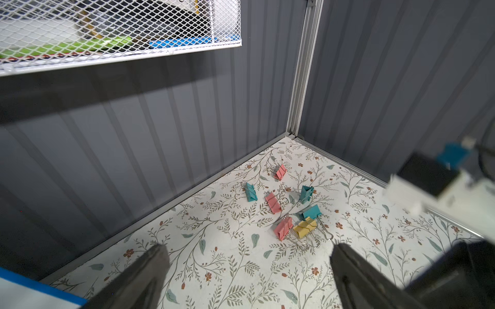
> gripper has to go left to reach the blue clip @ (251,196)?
no
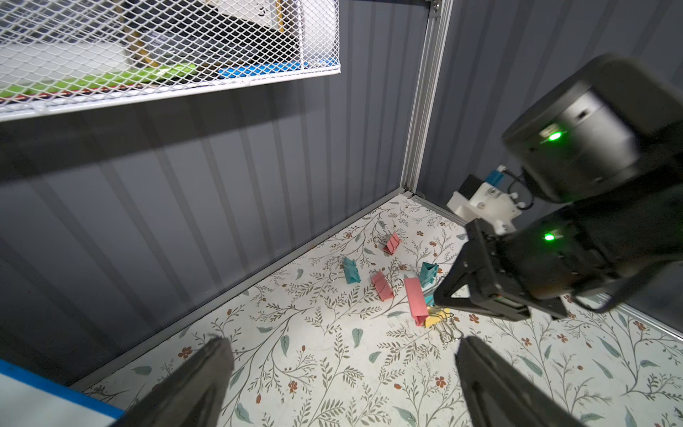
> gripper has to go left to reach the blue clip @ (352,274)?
no
